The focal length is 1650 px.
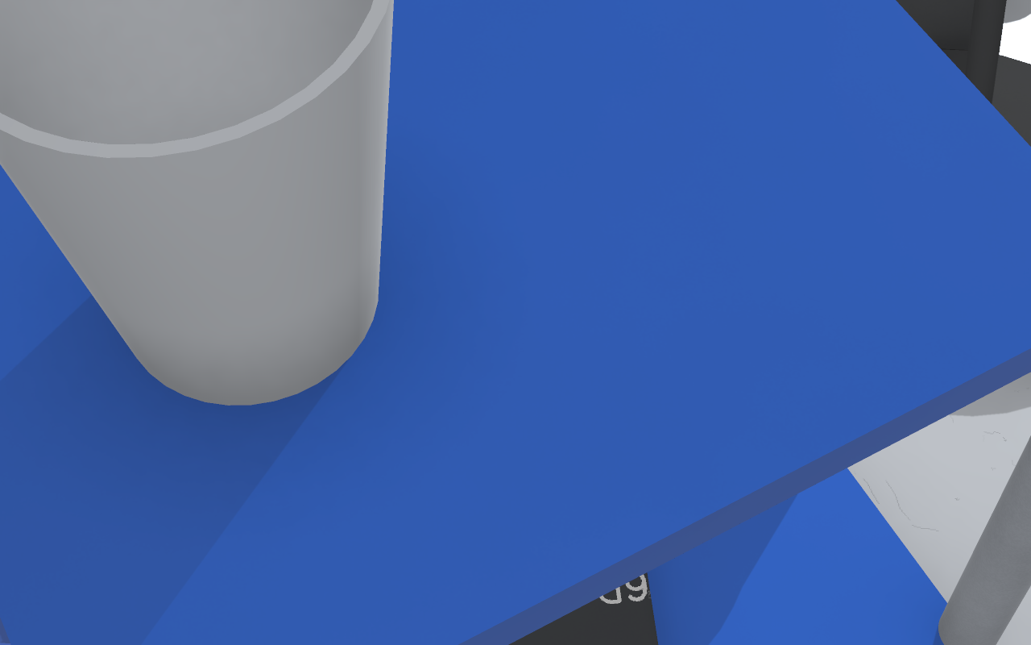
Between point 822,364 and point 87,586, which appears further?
point 822,364

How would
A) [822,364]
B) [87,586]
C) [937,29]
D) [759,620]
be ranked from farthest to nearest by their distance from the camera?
[937,29] → [759,620] → [822,364] → [87,586]

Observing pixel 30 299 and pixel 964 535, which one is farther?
pixel 964 535

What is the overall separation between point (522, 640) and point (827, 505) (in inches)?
5.01

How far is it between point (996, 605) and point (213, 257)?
32.5 centimetres

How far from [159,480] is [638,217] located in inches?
5.30

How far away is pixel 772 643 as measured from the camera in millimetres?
586

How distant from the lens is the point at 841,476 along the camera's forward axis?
62.1 centimetres

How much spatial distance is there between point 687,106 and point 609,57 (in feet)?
0.09

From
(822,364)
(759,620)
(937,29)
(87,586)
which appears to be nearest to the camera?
(87,586)

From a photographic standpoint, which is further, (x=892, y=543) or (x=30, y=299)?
(x=892, y=543)

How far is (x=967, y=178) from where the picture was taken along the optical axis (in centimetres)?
42.0

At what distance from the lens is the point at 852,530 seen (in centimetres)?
60.9

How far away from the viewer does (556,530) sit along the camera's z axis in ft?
1.21

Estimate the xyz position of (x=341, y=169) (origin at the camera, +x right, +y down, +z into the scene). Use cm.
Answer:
(-3.4, -3.0, 32.4)

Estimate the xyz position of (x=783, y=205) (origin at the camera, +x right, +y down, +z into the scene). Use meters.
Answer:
(0.068, -0.029, 0.417)

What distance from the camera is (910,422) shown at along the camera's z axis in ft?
1.28

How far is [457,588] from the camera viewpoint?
36.2 centimetres

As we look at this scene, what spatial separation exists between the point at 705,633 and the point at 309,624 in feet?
0.85

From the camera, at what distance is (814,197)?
418 millimetres

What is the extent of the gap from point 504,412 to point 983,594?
230 mm

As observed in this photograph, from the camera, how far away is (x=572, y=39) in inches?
17.66

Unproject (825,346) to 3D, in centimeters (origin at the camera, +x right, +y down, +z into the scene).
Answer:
(7.4, 0.6, 39.4)
